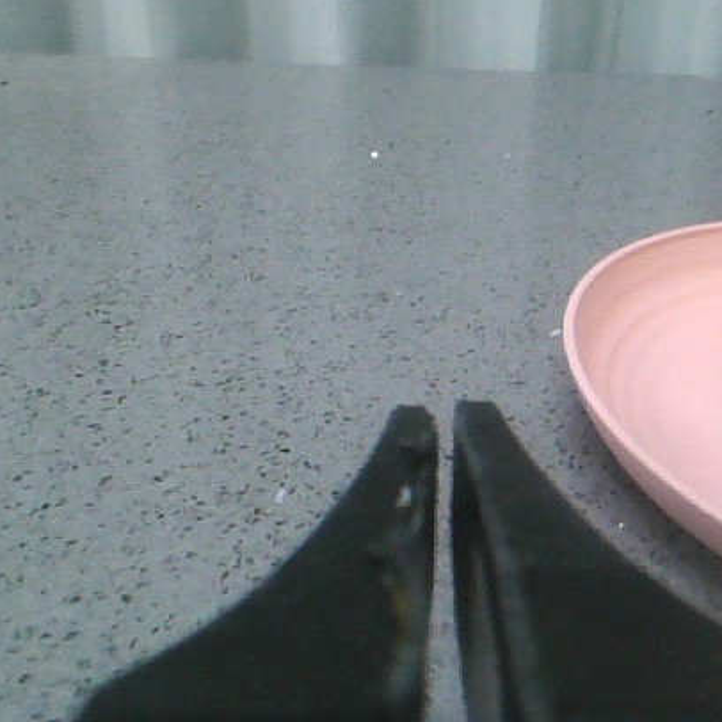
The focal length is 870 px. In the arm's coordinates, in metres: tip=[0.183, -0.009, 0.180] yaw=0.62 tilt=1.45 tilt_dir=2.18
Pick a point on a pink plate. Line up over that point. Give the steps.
Pink plate: pixel (706, 404)
Going straight down, the gripper lands: below the picture
Gap right in the picture ≈ 0.090 m
Gap up in the picture ≈ 0.128 m
Picture right, in the arm's axes = (cos(yaw), sin(yaw)) = (cos(0.62), sin(0.62)) = (0.814, 0.581)
Picture up, in the arm's axes = (-sin(yaw), cos(yaw)) = (-0.581, 0.814)
Move = gap right × picture right + gap up × picture up = 0.090 × (0.814, 0.581) + 0.128 × (-0.581, 0.814) = (-0.001, 0.156) m
Target = tip + move = (0.183, -0.009) + (-0.001, 0.156) = (0.182, 0.147) m
Distance to move = √((-0.001)² + 0.156²) = 0.156 m
Already lined up (within 0.02 m)? 0.156 ≥ 0.02, so no
